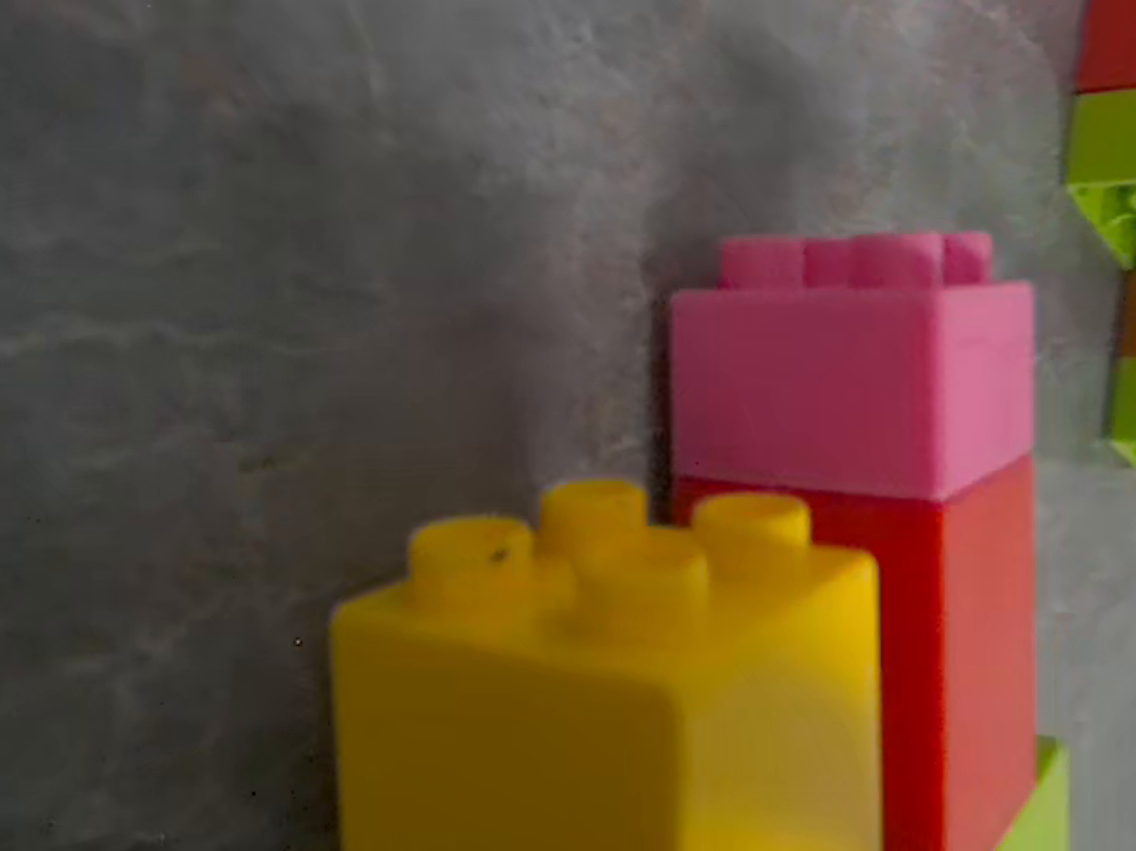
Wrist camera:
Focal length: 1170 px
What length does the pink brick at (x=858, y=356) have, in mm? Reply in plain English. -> Measured end to end, the pink brick at (x=858, y=356) is approximately 39mm.
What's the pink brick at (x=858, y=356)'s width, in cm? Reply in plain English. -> A grasp on the pink brick at (x=858, y=356) requires a jaw opening of about 2.4cm.
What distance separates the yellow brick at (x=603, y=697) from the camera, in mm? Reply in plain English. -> In this image, the depth of the yellow brick at (x=603, y=697) is roughly 75mm.
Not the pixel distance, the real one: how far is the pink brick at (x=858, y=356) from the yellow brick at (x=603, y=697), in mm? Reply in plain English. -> In the real scene, the pink brick at (x=858, y=356) and the yellow brick at (x=603, y=697) are separated by 49mm, point to point.
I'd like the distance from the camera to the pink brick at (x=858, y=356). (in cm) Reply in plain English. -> The range from the camera to the pink brick at (x=858, y=356) is 11.4cm.
